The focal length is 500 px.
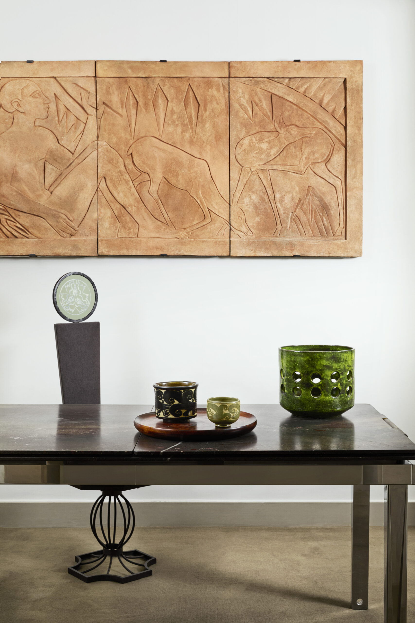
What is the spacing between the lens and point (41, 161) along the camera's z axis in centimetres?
250

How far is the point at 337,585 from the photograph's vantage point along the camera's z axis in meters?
2.04

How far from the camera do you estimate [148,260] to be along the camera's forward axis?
254 centimetres

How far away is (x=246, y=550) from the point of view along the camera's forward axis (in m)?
2.32

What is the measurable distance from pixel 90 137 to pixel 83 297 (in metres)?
0.86

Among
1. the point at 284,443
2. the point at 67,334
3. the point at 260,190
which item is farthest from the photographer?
the point at 260,190

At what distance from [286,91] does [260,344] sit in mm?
1253

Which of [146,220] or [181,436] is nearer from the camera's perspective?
[181,436]

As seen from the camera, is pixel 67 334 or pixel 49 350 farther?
pixel 49 350

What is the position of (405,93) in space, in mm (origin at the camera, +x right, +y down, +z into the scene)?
(977, -1079, 2494)

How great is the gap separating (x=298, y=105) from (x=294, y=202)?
475mm

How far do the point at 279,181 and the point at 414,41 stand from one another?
96cm

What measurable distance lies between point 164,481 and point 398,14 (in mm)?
2457

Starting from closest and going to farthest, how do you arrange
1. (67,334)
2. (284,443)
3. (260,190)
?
(284,443) < (67,334) < (260,190)

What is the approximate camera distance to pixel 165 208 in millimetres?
2484

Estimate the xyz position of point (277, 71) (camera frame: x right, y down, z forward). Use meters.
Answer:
(0.34, -1.17, 2.46)

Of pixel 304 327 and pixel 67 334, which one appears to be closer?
pixel 67 334

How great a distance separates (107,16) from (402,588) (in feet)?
8.76

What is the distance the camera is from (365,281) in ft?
8.36

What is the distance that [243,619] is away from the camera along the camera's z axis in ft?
5.97

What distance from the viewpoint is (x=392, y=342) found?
101 inches

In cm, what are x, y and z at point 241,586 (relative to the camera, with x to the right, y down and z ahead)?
(14, 111, 204)

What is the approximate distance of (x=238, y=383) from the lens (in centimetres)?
257
